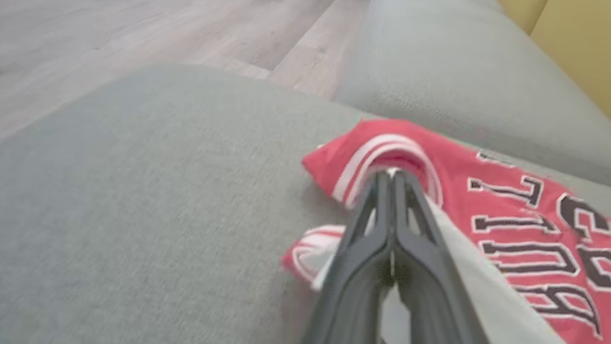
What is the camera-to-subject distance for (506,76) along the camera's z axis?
2.295 feet

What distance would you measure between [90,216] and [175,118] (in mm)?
128

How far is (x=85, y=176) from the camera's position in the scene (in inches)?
11.89

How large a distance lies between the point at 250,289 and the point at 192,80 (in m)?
0.272

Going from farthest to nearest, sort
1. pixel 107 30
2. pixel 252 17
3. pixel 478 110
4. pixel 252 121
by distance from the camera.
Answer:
pixel 252 17 > pixel 107 30 > pixel 478 110 > pixel 252 121

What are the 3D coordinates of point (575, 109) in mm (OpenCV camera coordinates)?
(509, -112, 677)

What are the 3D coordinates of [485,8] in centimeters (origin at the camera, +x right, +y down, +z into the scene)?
(60.8, -55.7, 124.0)

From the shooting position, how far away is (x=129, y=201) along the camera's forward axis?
0.287 meters

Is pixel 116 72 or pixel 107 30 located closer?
pixel 116 72

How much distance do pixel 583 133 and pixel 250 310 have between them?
2.116ft

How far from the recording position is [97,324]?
222mm

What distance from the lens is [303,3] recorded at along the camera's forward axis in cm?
195.0

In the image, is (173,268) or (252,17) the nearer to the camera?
(173,268)

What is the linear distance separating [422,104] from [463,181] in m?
0.334

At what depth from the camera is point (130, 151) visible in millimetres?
330

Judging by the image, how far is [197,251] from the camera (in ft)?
0.853

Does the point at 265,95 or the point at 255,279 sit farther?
the point at 265,95

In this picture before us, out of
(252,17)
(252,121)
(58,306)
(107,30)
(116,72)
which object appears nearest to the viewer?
(58,306)

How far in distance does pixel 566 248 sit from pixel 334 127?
232 mm

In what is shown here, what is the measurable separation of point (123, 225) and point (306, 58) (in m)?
1.266

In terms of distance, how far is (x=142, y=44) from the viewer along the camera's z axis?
50.01 inches

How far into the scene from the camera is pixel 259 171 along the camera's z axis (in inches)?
12.96

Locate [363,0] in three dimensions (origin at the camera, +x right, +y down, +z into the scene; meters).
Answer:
(0.335, -1.031, 2.305)
